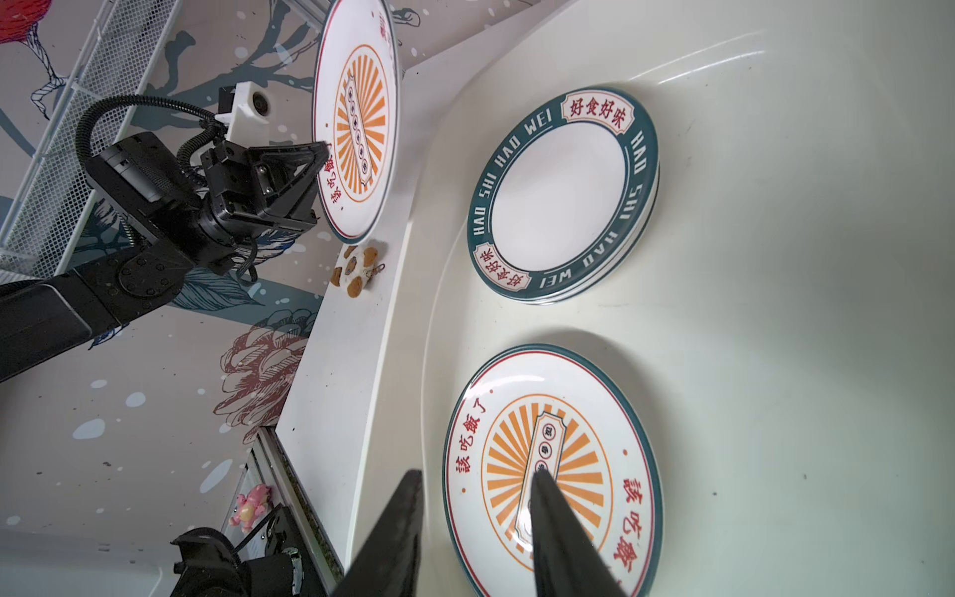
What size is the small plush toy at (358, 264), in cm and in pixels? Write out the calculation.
True size ≈ 7.2 cm
Edge pixels: (344, 285), (372, 246)
Size in the image = √((372 − 344)² + (285 − 246)²) = 48 px
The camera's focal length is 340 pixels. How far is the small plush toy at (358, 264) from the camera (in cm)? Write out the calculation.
Depth = focal length × true size ÷ size in the image = 340 × 7.2 ÷ 48 = 51.0 cm
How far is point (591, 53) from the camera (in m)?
0.274
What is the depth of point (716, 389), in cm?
20.1
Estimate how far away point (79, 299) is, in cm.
28.5
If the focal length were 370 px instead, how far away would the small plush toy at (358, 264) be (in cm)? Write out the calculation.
Depth = focal length × true size ÷ size in the image = 370 × 7.2 ÷ 48 = 55.5 cm
